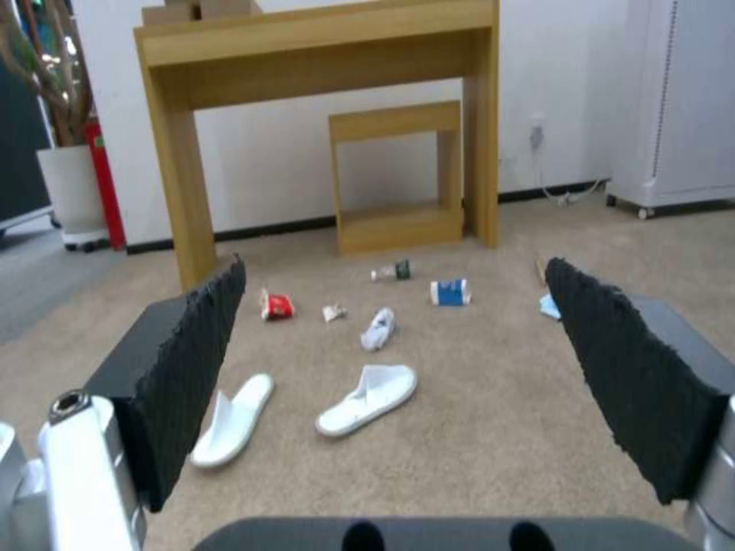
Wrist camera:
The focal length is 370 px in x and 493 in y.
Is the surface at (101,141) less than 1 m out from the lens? No
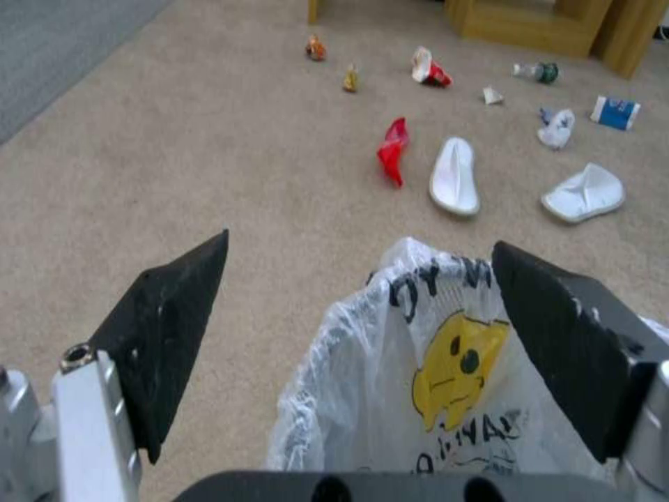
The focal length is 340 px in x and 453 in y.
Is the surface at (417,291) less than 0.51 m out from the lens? Yes
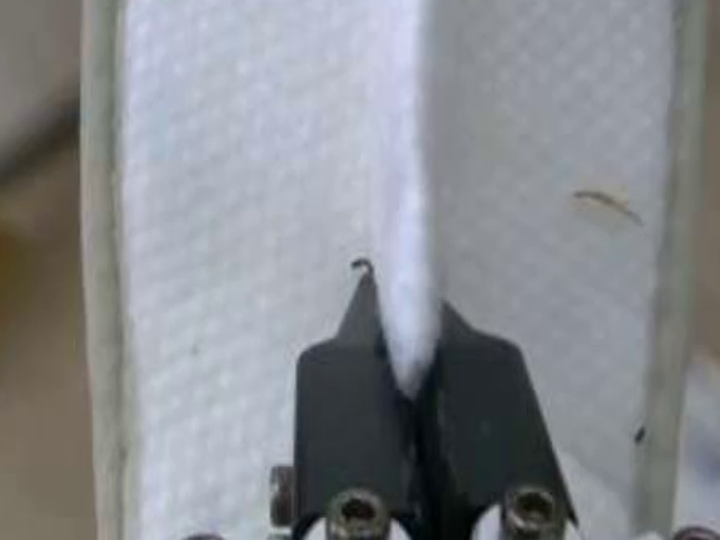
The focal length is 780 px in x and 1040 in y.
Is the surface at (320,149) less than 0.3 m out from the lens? Yes
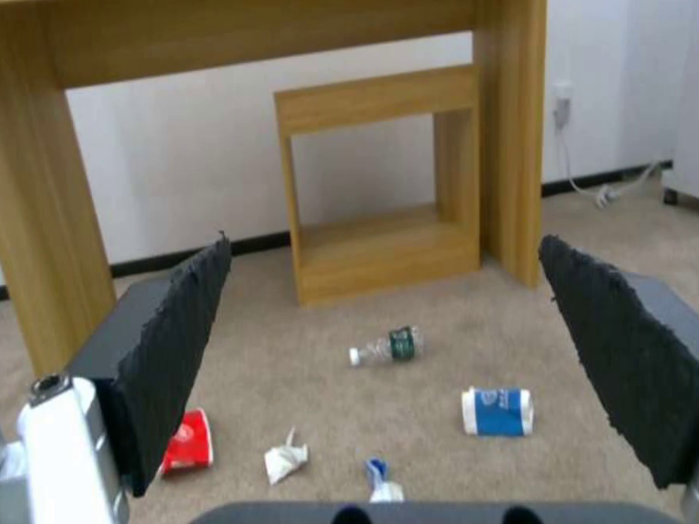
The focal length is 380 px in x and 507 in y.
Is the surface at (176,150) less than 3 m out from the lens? Yes
